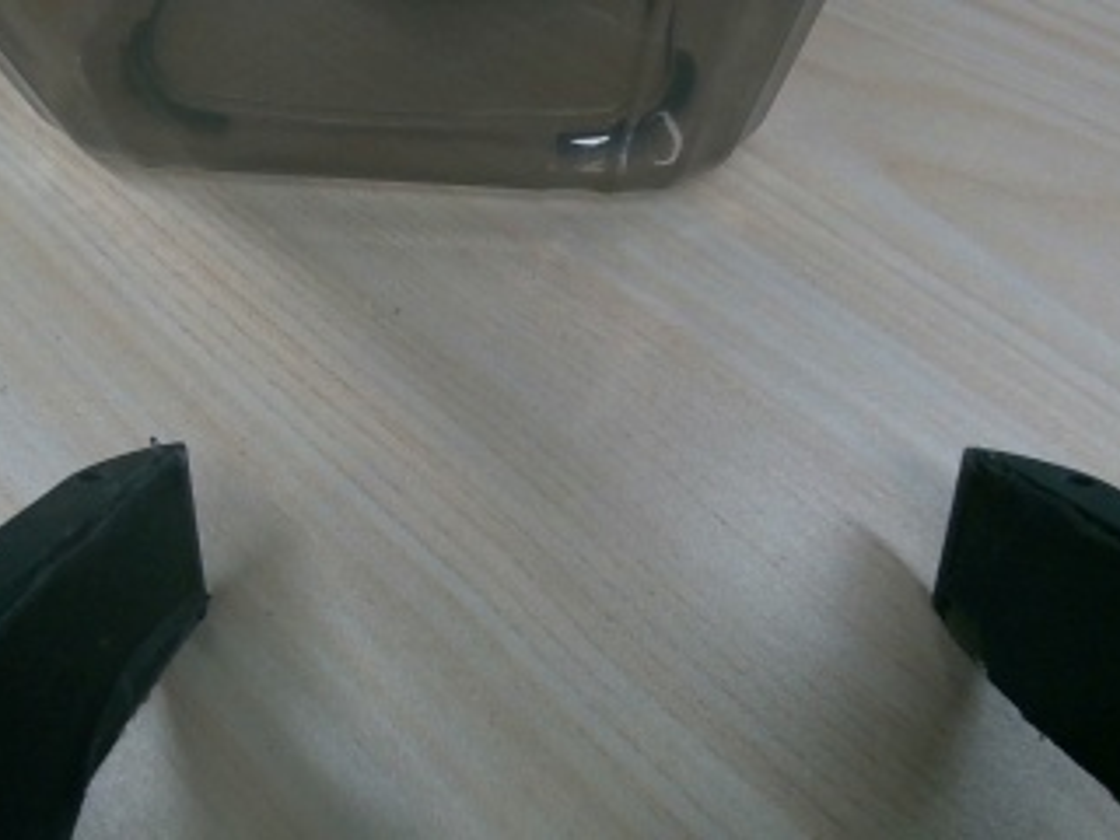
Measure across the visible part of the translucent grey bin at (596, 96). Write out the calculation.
Actual span ≈ 13.7 cm
Edge pixels: (26, 94), (775, 94)
Apparent span = 775 - 26 = 749 px
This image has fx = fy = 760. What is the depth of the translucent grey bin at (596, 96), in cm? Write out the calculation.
Depth = focal length * actual span / apparent span = 760 * 13.7 / 749 = 13.9 cm
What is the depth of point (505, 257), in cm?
12.3
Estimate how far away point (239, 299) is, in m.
0.120
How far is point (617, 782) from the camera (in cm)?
8.9
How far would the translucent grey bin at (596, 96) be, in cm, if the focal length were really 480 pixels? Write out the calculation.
Depth = focal length * actual span / apparent span = 480 * 13.7 / 749 = 8.8 cm
